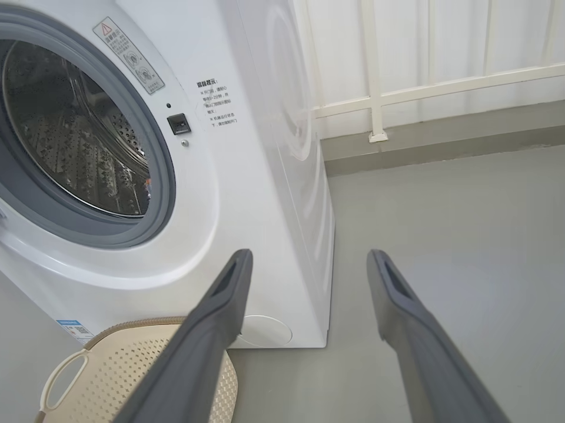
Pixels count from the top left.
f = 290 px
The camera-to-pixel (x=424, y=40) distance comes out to 899 millimetres.
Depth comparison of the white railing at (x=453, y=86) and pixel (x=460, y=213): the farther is the white railing at (x=453, y=86).
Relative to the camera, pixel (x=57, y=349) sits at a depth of 754 millimetres.
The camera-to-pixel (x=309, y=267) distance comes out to 449 millimetres.
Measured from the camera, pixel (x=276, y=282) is 435 millimetres away.
